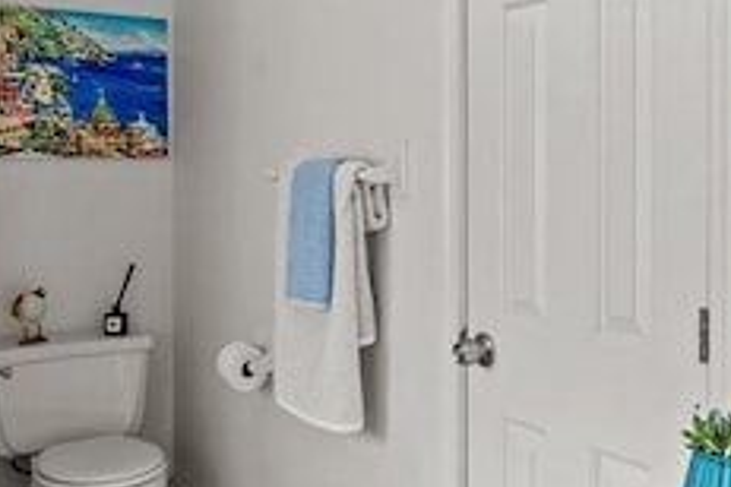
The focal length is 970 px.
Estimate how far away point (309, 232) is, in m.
2.323
